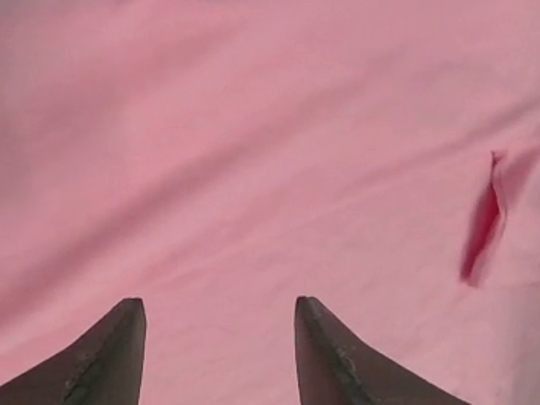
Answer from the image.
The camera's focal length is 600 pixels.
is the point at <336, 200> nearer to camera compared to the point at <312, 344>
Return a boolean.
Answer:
false
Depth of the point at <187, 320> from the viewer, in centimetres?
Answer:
It's about 24.7 cm away.
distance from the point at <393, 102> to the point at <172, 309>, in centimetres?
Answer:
I get 14.4 cm.
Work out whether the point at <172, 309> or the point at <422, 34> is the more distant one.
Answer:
That's the point at <422, 34>.
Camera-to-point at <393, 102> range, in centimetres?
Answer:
That's 29.2 cm.
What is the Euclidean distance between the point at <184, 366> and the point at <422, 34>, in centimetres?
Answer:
~19.0 cm
